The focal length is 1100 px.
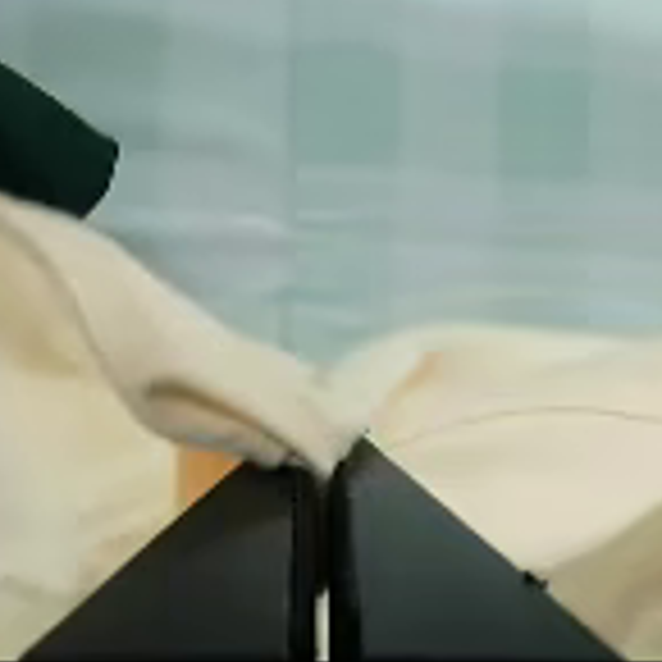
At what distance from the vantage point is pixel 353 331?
0.344m

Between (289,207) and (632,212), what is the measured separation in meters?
0.133

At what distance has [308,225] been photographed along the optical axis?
0.335 metres

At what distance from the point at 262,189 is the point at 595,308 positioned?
132 millimetres

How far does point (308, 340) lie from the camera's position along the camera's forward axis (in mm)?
337

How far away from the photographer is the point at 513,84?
14.38 inches

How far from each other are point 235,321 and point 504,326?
0.319ft

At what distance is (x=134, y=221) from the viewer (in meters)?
0.311

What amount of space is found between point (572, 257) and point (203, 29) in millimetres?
150

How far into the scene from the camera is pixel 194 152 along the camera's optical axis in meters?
0.318

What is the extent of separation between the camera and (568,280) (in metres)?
0.379

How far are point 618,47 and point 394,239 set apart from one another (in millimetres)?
113

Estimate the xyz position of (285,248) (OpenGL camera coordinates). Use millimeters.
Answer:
(-14, 25, -332)

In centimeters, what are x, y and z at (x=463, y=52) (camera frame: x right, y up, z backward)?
(4.3, 9.1, -35.6)

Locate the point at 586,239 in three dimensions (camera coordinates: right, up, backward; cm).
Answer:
(8.9, 3.2, -38.2)

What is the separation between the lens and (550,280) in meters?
0.376

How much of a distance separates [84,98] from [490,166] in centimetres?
13.6

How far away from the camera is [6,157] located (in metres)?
0.252
